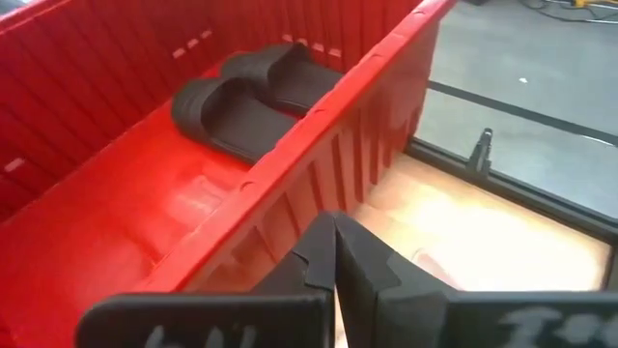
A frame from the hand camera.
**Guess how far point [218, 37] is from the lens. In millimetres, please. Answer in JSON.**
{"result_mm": 574}

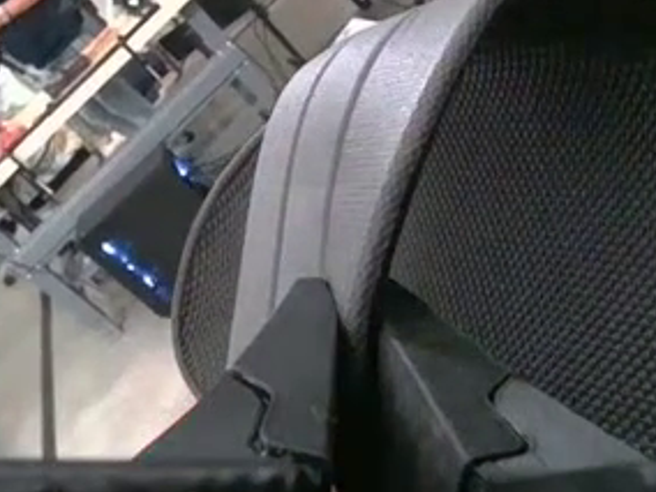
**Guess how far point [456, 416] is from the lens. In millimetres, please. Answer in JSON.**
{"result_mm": 67}

